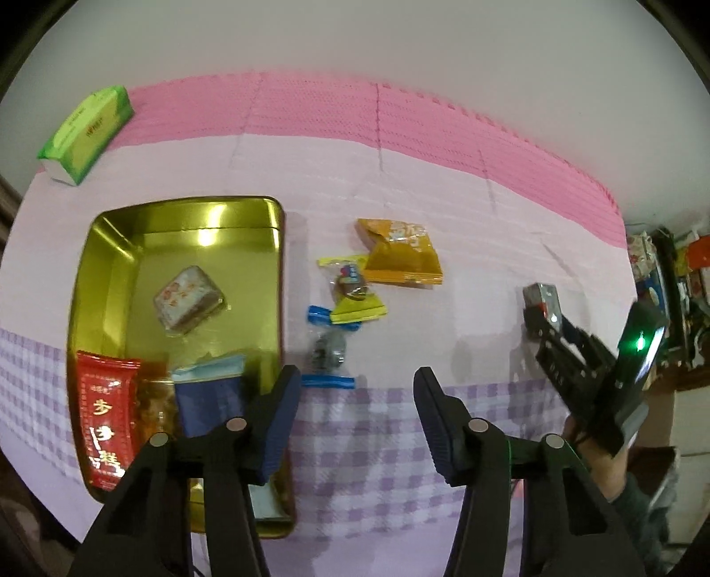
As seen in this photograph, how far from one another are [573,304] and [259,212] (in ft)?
1.25

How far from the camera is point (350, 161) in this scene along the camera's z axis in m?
0.25

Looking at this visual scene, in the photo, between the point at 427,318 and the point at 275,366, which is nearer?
the point at 275,366

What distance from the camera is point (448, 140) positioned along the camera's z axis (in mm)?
296

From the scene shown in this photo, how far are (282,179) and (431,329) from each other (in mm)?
190

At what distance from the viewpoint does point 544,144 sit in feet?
1.14

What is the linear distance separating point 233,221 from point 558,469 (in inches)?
9.51

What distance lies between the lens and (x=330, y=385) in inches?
7.27

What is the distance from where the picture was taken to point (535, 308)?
0.23 meters

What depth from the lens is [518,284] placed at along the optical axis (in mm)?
261

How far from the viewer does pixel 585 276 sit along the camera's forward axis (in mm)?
302

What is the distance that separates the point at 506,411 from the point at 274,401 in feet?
0.76

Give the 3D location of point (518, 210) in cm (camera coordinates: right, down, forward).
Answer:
(20.8, -11.6, 29.3)

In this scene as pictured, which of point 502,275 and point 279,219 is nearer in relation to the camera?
point 279,219

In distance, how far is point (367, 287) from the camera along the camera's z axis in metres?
0.20

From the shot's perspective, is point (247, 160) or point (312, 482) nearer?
point (312, 482)

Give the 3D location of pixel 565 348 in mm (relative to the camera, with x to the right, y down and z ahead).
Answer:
(184, 41, 186)
